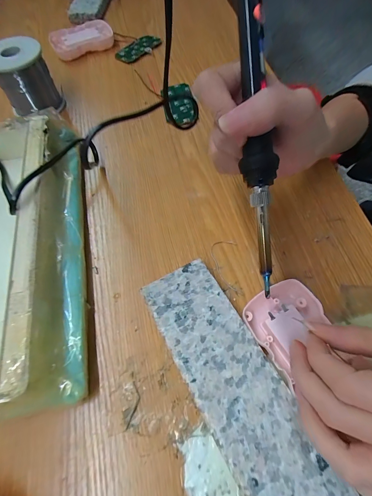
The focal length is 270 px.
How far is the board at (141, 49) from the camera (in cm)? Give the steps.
Endpoints: (118, 60), (159, 37)
Real size ≈ 7.0 cm
Apparent size = √((159 - 118)² + (60 - 37)²) = 47 px
Depth = focal length × real size / apparent size = 270 × 7.0 / 47 = 40.2 cm
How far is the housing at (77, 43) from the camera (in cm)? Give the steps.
Endpoints: (52, 48), (112, 30)
Real size ≈ 9.3 cm
Apparent size = √((112 - 52)² + (48 - 30)²) = 63 px
Depth = focal length × real size / apparent size = 270 × 9.3 / 63 = 39.9 cm
